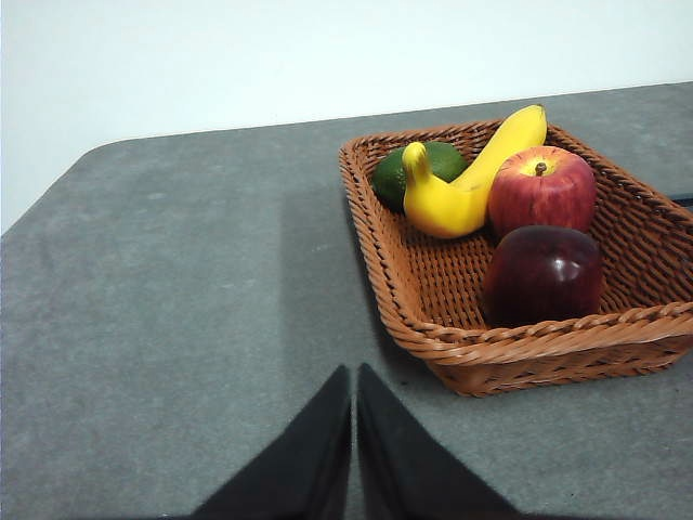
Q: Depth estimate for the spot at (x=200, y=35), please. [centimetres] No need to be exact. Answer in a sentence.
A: Measured from the camera, the spot at (x=200, y=35) is 62 centimeters away.
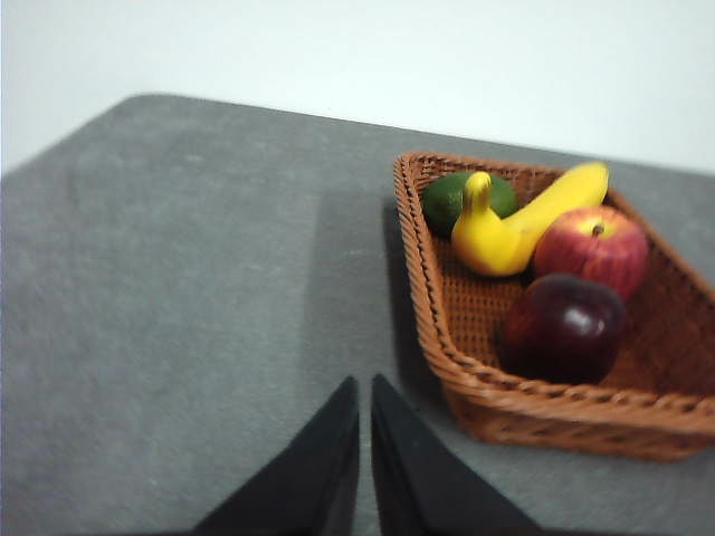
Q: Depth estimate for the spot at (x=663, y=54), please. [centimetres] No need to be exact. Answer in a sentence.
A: Measured from the camera, the spot at (x=663, y=54) is 66 centimeters away.
